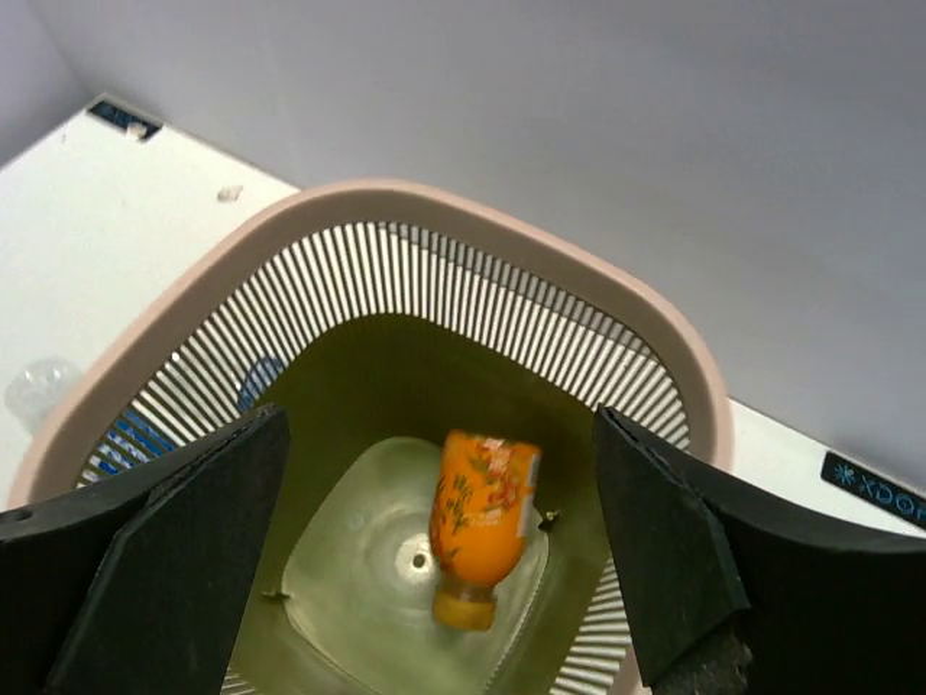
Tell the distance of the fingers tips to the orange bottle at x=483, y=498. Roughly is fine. 0.23 meters
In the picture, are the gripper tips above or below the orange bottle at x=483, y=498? above
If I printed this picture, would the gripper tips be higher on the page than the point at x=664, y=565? yes
